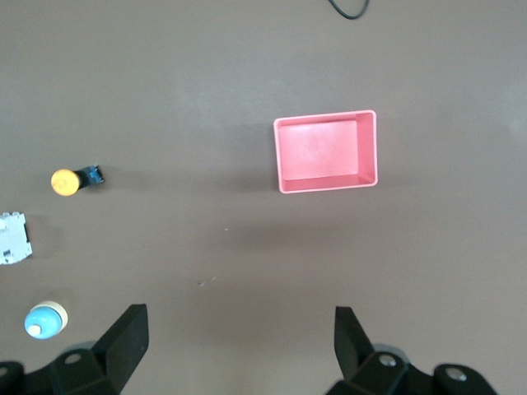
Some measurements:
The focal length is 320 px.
1. Give your best guess for how wide the yellow cap is. In centimeters, please. Roughly is fine.
4
2. I want to know how far the yellow cap is from the camera. In centimeters, please. Roughly is fine.
46
